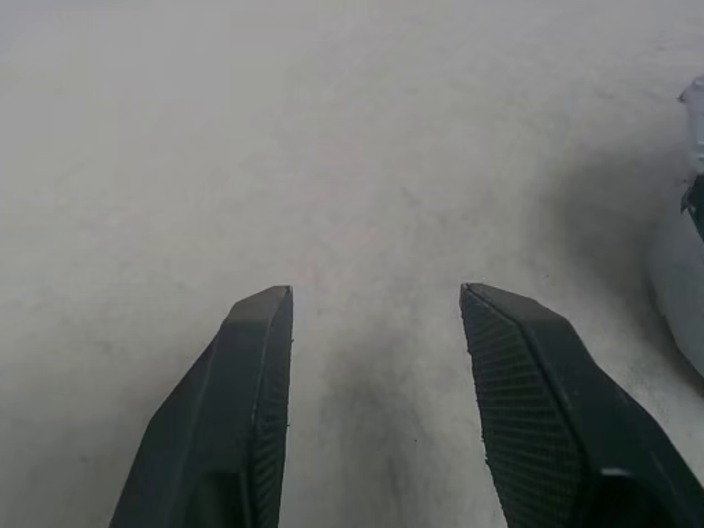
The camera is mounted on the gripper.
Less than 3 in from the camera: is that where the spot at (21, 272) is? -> no
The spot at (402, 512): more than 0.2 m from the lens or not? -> no
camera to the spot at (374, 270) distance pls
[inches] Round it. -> 6 in
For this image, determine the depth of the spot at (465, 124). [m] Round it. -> 0.19 m
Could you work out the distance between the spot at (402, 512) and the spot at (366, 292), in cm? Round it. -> 5 cm
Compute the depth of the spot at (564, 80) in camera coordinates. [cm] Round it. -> 21 cm
